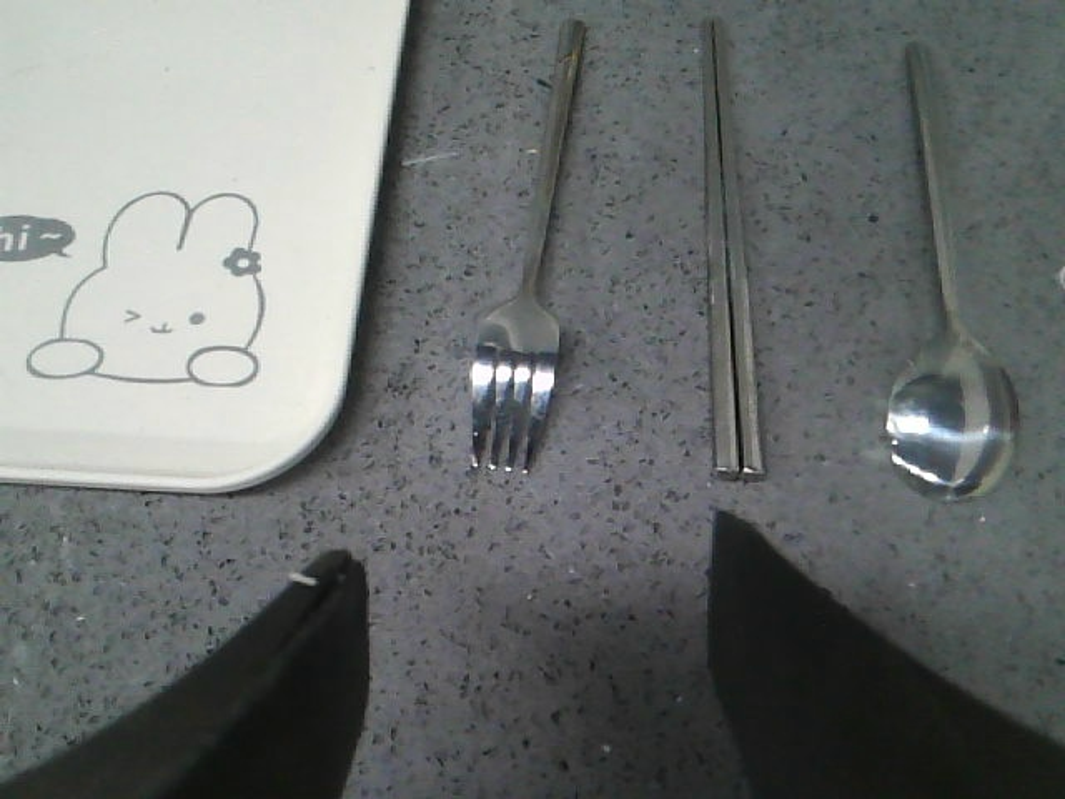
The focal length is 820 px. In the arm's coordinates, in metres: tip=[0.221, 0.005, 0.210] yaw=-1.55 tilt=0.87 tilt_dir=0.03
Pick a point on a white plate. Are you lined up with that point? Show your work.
White plate: pixel (193, 137)
Going straight down, the gripper lands at: (552, 707)
Error right in the picture ≈ -0.120 m
Error up in the picture ≈ 0.186 m
Picture right, in the arm's axes = (cos(yaw), sin(yaw)) = (cos(-1.55), sin(-1.55)) = (0.021, -1.000)
Picture up, in the arm's axes = (-sin(yaw), cos(yaw)) = (1.000, 0.021)
Move = error right × picture right + error up × picture up = -0.120 × (0.021, -1.000) + 0.186 × (1.000, 0.021) = (0.183, 0.124) m
Goal = tip + move = (0.221, 0.005) + (0.183, 0.124) = (0.404, 0.129) m
Distance to move = √(0.183² + 0.124²) = 0.221 m
Lined up (within 0.02 m)? 0.221 ≥ 0.02, so no
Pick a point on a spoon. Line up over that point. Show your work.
Spoon: pixel (952, 406)
Going straight down, the gripper lands at: (552, 707)
Error right in the picture ≈ 0.120 m
Error up in the picture ≈ 0.083 m
Picture right, in the arm's axes = (cos(yaw), sin(yaw)) = (cos(-1.55), sin(-1.55)) = (0.021, -1.000)
Picture up, in the arm's axes = (-sin(yaw), cos(yaw)) = (1.000, 0.021)
Move = error right × picture right + error up × picture up = 0.120 × (0.021, -1.000) + 0.083 × (1.000, 0.021) = (0.086, -0.118) m
Goal = tip + move = (0.221, 0.005) + (0.086, -0.118) = (0.307, -0.113) m
Distance to move = √(0.086² + (-0.118)²) = 0.146 m
Already lined up (within 0.02 m)? 0.146 ≥ 0.02, so no
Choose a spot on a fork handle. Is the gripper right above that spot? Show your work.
Fork handle: pixel (571, 34)
Going straight down, the gripper lands at: (552, 707)
Error right in the picture ≈ 0.013 m
Error up in the picture ≈ 0.240 m
Picture right, in the arm's axes = (cos(yaw), sin(yaw)) = (cos(-1.55), sin(-1.55)) = (0.021, -1.000)
Picture up, in the arm's axes = (-sin(yaw), cos(yaw)) = (1.000, 0.021)
Move = error right × picture right + error up × picture up = 0.013 × (0.021, -1.000) + 0.240 × (1.000, 0.021) = (0.240, -0.008) m
Goal = tip + move = (0.221, 0.005) + (0.240, -0.008) = (0.461, -0.003) m
Distance to move = √(0.240² + (-0.008)²) = 0.240 m
Lined up (within 0.02 m)? 0.240 ≥ 0.02, so no
